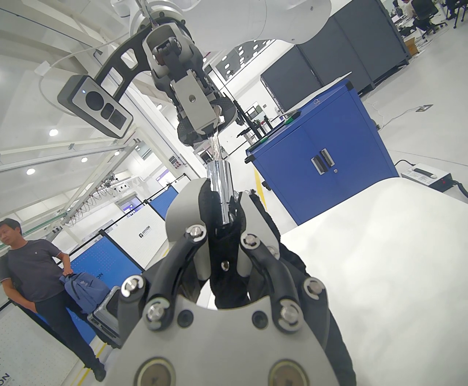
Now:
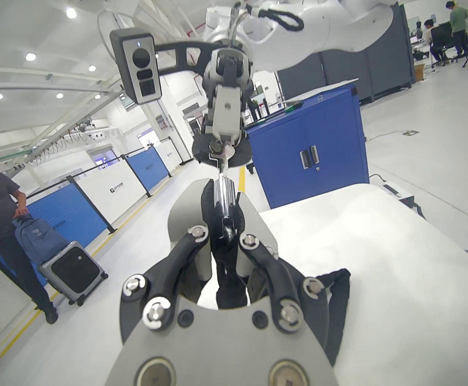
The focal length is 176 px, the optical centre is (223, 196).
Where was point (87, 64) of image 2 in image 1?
hidden
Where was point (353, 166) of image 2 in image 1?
[373, 159]
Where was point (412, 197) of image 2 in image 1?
[449, 175]
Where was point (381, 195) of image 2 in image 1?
[408, 188]
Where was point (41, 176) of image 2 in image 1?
[77, 234]
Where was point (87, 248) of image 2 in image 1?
hidden
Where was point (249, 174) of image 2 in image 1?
[267, 191]
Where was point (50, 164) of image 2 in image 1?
[84, 222]
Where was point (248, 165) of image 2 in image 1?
[262, 183]
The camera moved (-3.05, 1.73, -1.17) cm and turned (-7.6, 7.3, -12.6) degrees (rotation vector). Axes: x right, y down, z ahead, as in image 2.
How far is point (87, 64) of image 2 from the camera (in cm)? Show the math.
Match in image 1: hidden, so can't triangulate
Depth ≈ 455.3 cm
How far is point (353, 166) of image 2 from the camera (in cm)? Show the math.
Match in image 1: (373, 159)
Lens distortion: too large to triangulate
Depth ≈ 102.8 cm
